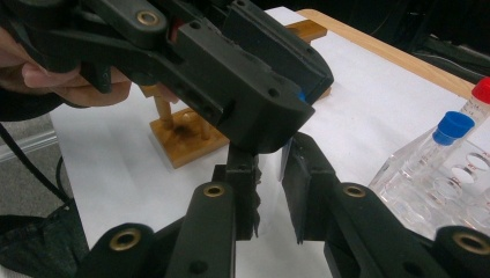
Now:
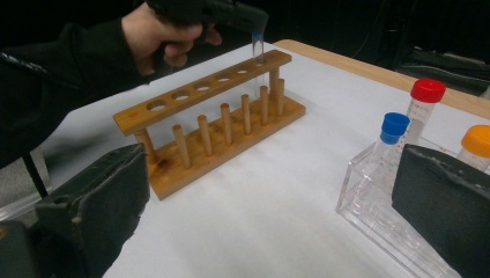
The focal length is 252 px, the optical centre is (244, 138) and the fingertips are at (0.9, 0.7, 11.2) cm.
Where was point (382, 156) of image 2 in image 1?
[423, 154]
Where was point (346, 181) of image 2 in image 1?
[379, 173]
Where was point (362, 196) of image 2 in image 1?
[388, 190]
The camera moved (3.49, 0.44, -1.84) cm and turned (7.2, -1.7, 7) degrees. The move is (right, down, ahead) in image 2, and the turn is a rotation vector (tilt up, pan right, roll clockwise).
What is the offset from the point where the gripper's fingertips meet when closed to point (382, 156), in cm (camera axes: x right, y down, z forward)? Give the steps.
Match in image 1: (423, 154)
Lens distortion: small
Without the rotation = (423, 154) rotated by (-7.2, 1.7, -7) degrees = (439, 164)
Parallax in x = 439 - 382 = 57 px
Pixels from centre = 439 - 244 = 195 px
Depth = (focal length * move right - pixels from centre * move ahead) / parallax = (252 * 3.49 - 195 * (-1.84)) / 57 = (879.48 - (-358.8)) / 57 = 1238.28 / 57 = 21.7 cm
Right of the camera = (x - centre x) * depth / focal length = (382 - 244) * 21.7 / 252 = 11.9 cm
Down from the camera = (y - centre y) * depth / focal length = (156 - 138) * 21.7 / 252 = 1.5 cm
Offset = (right, down, depth) - fingertips = (11.9, 1.5, 21.7) - (0.9, 0.7, 11.2) = (11.0, 0.8, 10.5) cm
Between the fingers? no
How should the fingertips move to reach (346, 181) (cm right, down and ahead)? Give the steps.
Match in image 1: (379, 173)
Lens distortion: small
Without the rotation = (379, 173) rotated by (-7.2, 1.7, -7) degrees = (397, 189)
Parallax in x = 397 - 346 = 51 px
Pixels from centre = 397 - 244 = 153 px
Depth = (focal length * move right - pixels from centre * move ahead) / parallax = (252 * 3.49 - 153 * (-1.84)) / 51 = (879.48 - (-281.52)) / 51 = 1161 / 51 = 22.8 cm
Right of the camera = (x - centre x) * depth / focal length = (346 - 244) * 22.8 / 252 = 9.2 cm
Down from the camera = (y - centre y) * depth / focal length = (181 - 138) * 22.8 / 252 = 3.9 cm
Offset = (right, down, depth) - fingertips = (9.2, 3.9, 22.8) - (0.9, 0.7, 11.2) = (8.3, 3.2, 11.6) cm
Between the fingers? no
